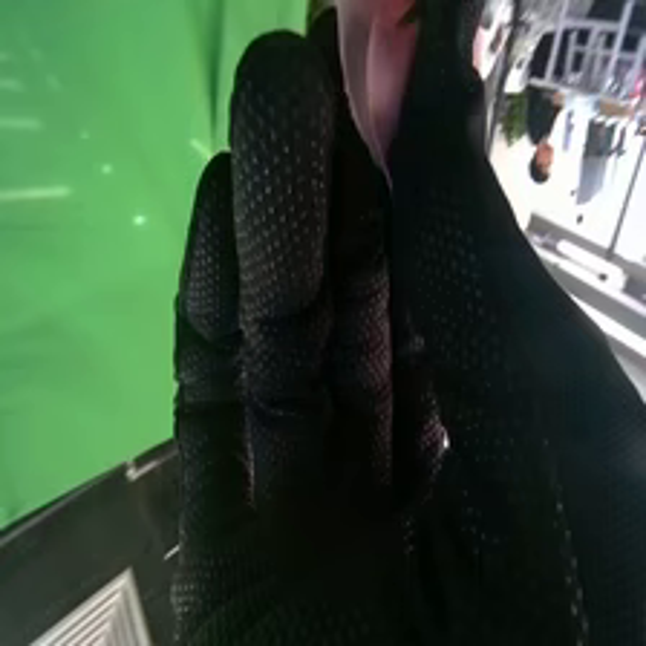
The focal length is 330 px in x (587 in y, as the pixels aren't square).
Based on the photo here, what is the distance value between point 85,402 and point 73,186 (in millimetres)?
401

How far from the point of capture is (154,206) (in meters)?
1.02

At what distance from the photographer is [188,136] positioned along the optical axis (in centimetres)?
103.4

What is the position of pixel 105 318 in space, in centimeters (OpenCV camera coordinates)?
(-69.1, -0.4, 101.1)

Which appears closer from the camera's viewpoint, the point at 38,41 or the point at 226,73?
the point at 38,41

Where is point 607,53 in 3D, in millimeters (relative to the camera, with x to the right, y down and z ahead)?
(1830, -982, 2110)

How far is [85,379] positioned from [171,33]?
2.151 feet

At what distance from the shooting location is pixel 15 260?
2.716 feet

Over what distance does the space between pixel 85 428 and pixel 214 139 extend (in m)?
0.68

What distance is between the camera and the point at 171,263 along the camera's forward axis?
1114 millimetres

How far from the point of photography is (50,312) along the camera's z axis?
90.7 centimetres

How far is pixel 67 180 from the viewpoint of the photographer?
0.85 m

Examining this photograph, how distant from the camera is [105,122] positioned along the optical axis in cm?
87.2

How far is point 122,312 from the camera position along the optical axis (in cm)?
104.4

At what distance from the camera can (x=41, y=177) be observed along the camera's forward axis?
817 mm

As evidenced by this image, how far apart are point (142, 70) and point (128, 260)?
12.83 inches

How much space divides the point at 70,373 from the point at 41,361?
0.241 feet

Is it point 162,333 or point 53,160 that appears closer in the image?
point 53,160

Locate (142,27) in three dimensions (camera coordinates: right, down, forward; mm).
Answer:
(-497, -447, 874)

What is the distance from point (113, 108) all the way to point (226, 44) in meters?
0.35
